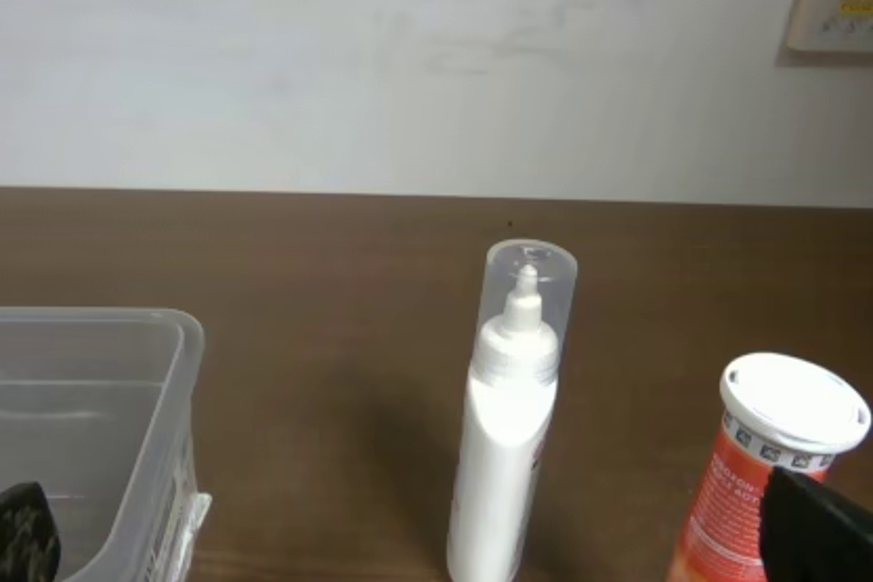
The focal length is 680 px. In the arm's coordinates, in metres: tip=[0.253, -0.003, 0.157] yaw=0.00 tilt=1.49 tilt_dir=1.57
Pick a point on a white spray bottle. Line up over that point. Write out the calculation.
White spray bottle: at (506, 429)
Where the gripper would land: below the picture
Error right in the picture ≈ 0.043 m
Error up in the picture ≈ 0.106 m
Picture right, in the arm's axes = (cos(yaw), sin(yaw)) = (cos(0.00), sin(0.00)) = (1.000, 0.000)
Picture up, in the arm's axes = (-sin(yaw), cos(yaw)) = (0.000, 1.000)
Move = error right × picture right + error up × picture up = 0.043 × (1.000, 0.000) + 0.106 × (0.000, 1.000) = (0.043, 0.106) m
Goal = tip + move = (0.253, -0.003) + (0.043, 0.106) = (0.296, 0.103) m
Length of the move = √(0.043² + 0.106²) = 0.114 m
Lined up before the move (within 0.02 m)? 0.114 ≥ 0.02, so no
